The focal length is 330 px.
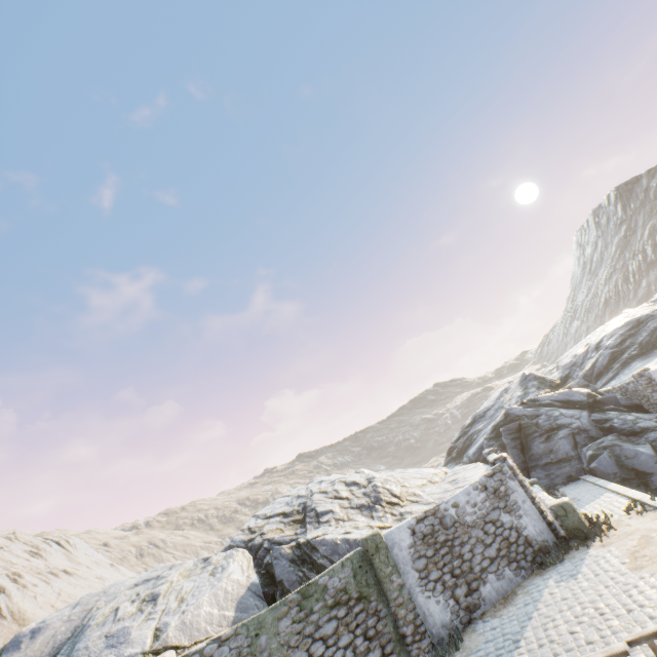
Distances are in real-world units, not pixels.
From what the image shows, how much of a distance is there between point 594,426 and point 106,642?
76.4 feet

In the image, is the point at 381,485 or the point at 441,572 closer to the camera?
the point at 441,572

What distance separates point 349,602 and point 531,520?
22.4ft

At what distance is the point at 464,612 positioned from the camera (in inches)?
380

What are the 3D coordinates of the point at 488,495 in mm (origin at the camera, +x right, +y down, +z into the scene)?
(5649, 5903, 11625)

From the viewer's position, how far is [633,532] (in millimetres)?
9734

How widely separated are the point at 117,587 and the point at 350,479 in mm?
12758

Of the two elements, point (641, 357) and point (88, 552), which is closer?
point (641, 357)

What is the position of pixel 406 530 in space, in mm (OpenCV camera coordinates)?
(2499, 6505, 10594)

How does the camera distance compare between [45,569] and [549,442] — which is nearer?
[549,442]

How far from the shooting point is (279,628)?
881cm

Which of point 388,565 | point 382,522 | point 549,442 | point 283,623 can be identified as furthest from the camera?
point 549,442

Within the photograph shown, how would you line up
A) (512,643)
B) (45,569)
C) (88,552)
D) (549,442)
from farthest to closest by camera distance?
1. (88,552)
2. (45,569)
3. (549,442)
4. (512,643)

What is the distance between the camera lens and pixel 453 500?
1134 centimetres

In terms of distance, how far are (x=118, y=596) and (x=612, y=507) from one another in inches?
750

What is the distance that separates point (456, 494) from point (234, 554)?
9315mm

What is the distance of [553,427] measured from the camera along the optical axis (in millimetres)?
19000

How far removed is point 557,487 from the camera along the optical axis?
59.3 feet

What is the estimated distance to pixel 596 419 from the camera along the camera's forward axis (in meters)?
18.4

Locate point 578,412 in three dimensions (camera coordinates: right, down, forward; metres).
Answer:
(14.52, 4.86, 19.08)

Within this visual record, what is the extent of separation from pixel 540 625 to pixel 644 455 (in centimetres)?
1246

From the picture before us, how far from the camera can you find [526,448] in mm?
20531

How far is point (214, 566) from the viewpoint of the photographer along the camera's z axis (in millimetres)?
13172
